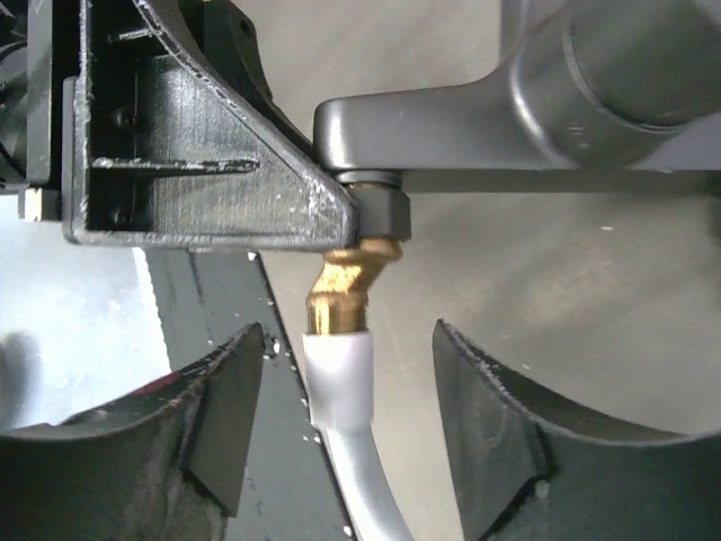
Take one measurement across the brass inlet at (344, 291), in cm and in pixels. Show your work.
Real size ≈ 3.1 cm
Edges: (325, 334), (370, 238)
Size in the image = √((370 - 325)² + (334 - 238)²) = 106 px
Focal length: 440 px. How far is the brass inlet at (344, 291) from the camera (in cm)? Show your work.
Distance from the camera = focal length · real size / size in the image = 440 · 3.1 / 106 = 12.9 cm
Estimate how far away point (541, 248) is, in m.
0.210
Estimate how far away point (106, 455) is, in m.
0.055
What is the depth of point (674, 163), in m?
0.125
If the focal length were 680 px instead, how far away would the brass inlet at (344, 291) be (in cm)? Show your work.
Distance from the camera = focal length · real size / size in the image = 680 · 3.1 / 106 = 19.9 cm
